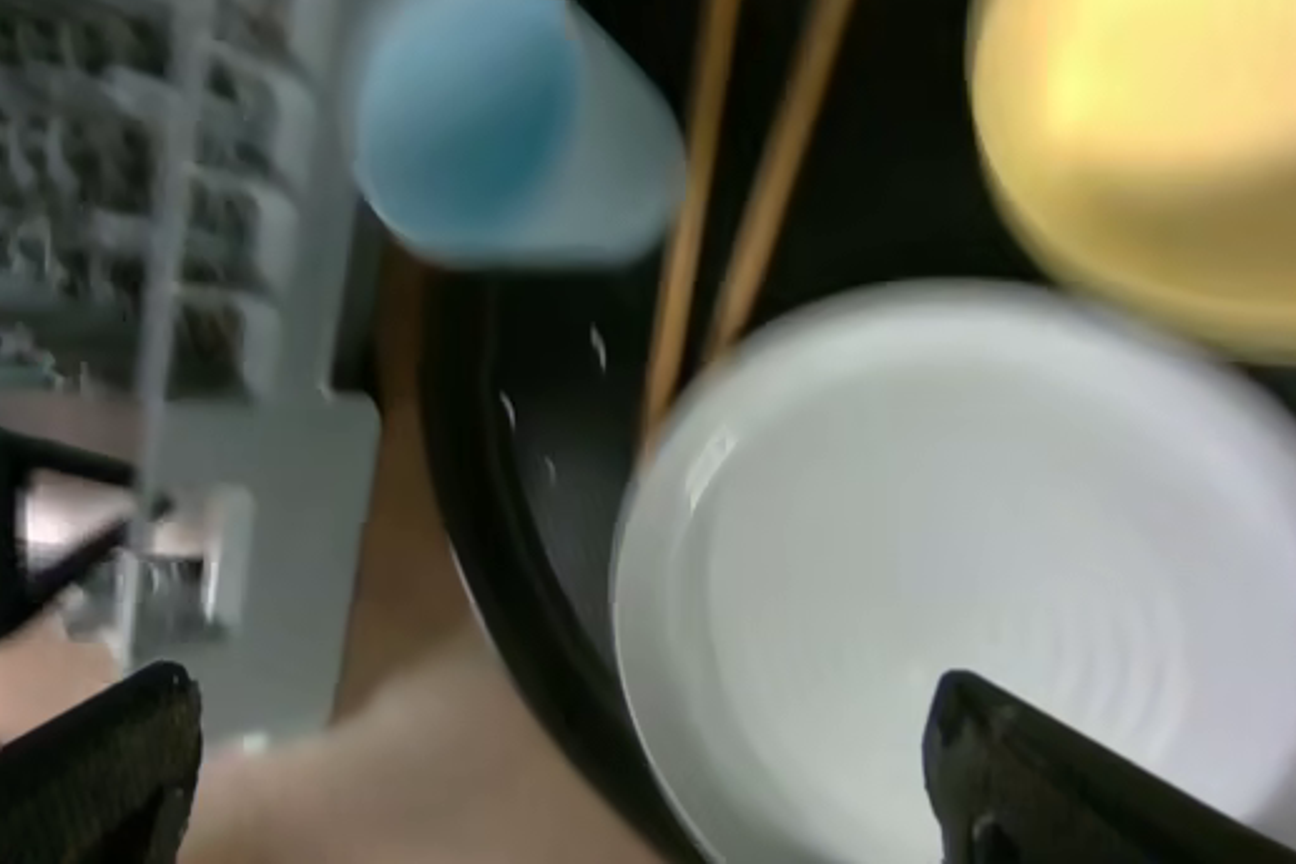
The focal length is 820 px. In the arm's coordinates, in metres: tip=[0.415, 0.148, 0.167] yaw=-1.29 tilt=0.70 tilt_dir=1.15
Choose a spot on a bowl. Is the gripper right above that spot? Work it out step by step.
Bowl: at (1169, 136)
Going straight down, the gripper lands at: (873, 531)
Offset right in the image: about 0.069 m
Offset up in the image: about 0.102 m
Image right, in the arm's axes = (cos(yaw), sin(yaw)) = (cos(-1.29), sin(-1.29)) = (0.277, -0.961)
Image up, in the arm's axes = (-sin(yaw), cos(yaw)) = (0.961, 0.277)
Move = offset right * image right + offset up * image up = 0.069 * (0.277, -0.961) + 0.102 * (0.961, 0.277) = (0.117, -0.038) m
Target = tip + move = (0.415, 0.148) + (0.117, -0.038) = (0.532, 0.110) m
Length of the move = sqrt(0.117^2 + (-0.038)^2) = 0.123 m
Lined up (within 0.02 m)? 0.123 >= 0.02, so no
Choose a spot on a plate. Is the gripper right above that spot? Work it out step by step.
Plate: at (993, 563)
Going straight down, the gripper lands at: (873, 531)
Offset right in the image: about 0.032 m
Offset up in the image: about -0.006 m
Image right, in the arm's axes = (cos(yaw), sin(yaw)) = (cos(-1.29), sin(-1.29)) = (0.277, -0.961)
Image up, in the arm's axes = (-sin(yaw), cos(yaw)) = (0.961, 0.277)
Move = offset right * image right + offset up * image up = 0.032 * (0.277, -0.961) + (-0.006) * (0.961, 0.277) = (0.003, -0.032) m
Target = tip + move = (0.415, 0.148) + (0.003, -0.032) = (0.418, 0.116) m
Length of the move = sqrt(0.003^2 + (-0.032)^2) = 0.032 m
Lined up (within 0.02 m)? 0.032 >= 0.02, so no
